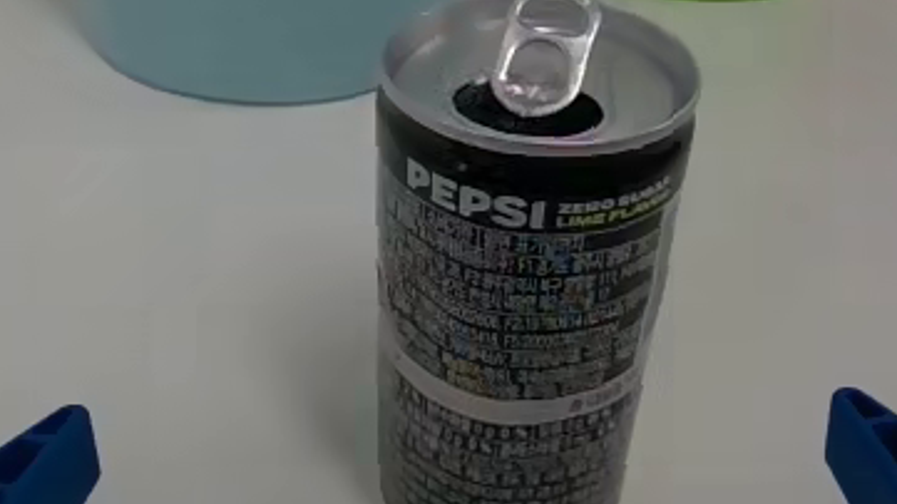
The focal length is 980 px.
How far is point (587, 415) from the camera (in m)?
0.172
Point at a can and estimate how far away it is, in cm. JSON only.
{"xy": [530, 192], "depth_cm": 14.3}
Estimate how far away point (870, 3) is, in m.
0.439
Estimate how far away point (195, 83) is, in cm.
34.1
